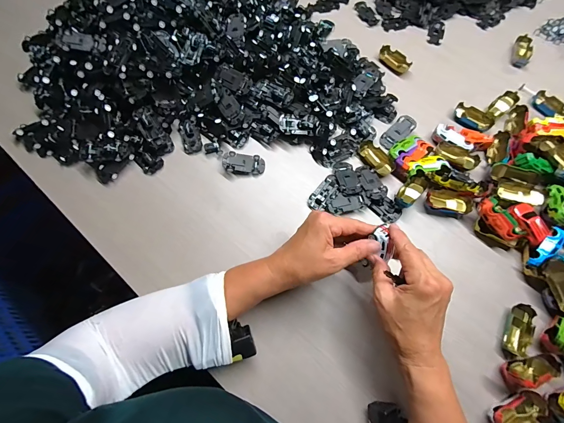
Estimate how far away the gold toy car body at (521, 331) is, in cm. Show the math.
Edges: (522, 303), (511, 358)
Real size ≈ 7.3 cm
Size in pixels = √((522 - 511)² + (358 - 303)²) = 56 px
Focal length ≈ 300 px
Depth = focal length · real size / size in pixels = 300 · 7.3 / 56 = 39.1 cm
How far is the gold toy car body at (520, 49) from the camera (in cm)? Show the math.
Edges: (525, 34), (520, 68)
Real size ≈ 6.5 cm
Size in pixels = √((525 - 520)² + (68 - 34)²) = 34 px
Depth = focal length · real size / size in pixels = 300 · 6.5 / 34 = 57.4 cm
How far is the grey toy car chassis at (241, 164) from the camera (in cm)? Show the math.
Edges: (221, 160), (265, 167)
Real size ≈ 6.9 cm
Size in pixels = √((265 - 221)² + (167 - 160)²) = 45 px
Depth = focal length · real size / size in pixels = 300 · 6.9 / 45 = 46.0 cm
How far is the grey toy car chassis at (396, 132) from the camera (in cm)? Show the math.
Edges: (383, 147), (412, 118)
Real size ≈ 6.9 cm
Size in pixels = √((412 - 383)² + (147 - 118)²) = 41 px
Depth = focal length · real size / size in pixels = 300 · 6.9 / 41 = 50.5 cm
